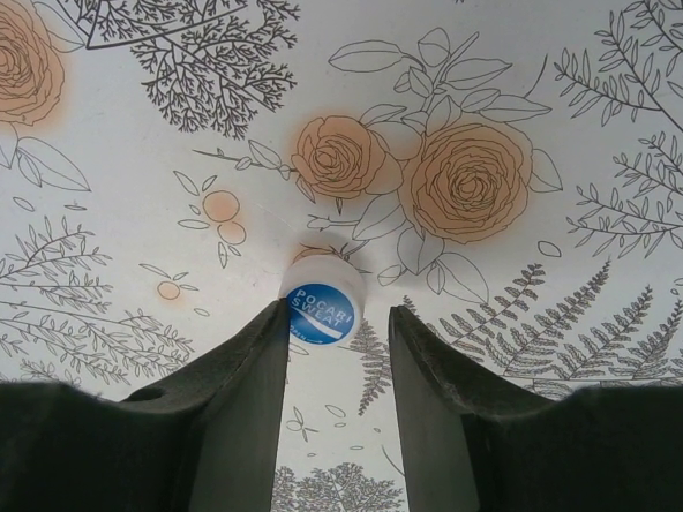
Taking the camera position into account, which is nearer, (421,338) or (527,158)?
(421,338)

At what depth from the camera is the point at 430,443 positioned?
0.08 m

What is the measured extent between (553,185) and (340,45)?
0.08 metres

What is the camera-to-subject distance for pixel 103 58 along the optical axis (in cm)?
13.3

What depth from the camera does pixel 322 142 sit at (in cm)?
13.9

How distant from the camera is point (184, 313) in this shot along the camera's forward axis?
0.17 metres

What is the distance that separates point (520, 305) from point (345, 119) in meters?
0.09

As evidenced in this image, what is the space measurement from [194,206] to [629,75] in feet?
0.45

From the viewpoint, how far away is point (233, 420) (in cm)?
7.4

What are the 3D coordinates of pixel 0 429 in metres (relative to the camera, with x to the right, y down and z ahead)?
(-0.025, 0.013, 0.033)

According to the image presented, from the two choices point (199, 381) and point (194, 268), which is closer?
point (199, 381)

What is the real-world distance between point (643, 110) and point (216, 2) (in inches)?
4.84

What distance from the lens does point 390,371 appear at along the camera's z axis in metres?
0.18

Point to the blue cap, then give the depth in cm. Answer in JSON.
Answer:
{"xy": [322, 300], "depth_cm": 14.4}

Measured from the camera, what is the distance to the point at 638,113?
4.98 inches

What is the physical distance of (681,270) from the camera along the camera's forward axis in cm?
14.7

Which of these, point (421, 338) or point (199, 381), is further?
point (421, 338)

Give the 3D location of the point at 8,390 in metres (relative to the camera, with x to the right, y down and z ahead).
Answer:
(-0.026, 0.010, 0.035)
